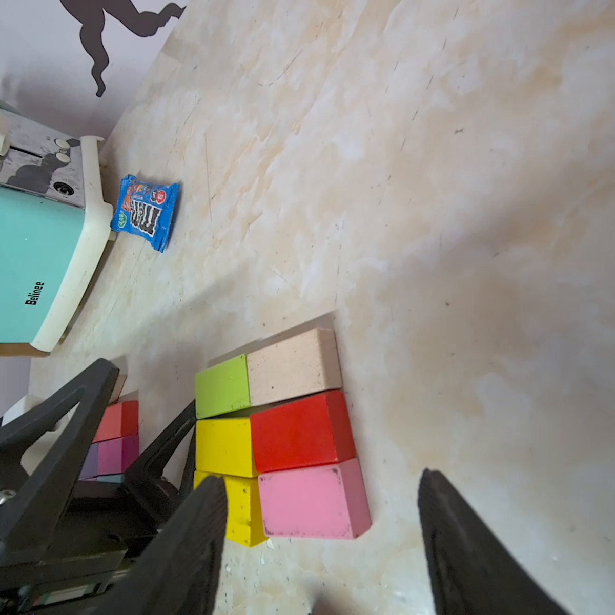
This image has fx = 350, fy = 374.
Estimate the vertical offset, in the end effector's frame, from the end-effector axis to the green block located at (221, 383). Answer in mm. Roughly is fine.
down: 65 mm
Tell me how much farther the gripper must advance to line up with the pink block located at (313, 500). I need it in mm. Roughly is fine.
46 mm
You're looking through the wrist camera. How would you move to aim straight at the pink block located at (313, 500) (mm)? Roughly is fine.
left: 4 mm, down: 70 mm
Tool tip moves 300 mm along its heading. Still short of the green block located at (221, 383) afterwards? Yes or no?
no
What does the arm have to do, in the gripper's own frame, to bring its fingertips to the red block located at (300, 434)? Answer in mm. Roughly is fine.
left: 12 mm, down: 52 mm, forward: 68 mm
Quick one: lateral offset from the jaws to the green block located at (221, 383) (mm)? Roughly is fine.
left: 68 mm
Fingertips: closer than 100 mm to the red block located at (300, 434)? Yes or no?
yes
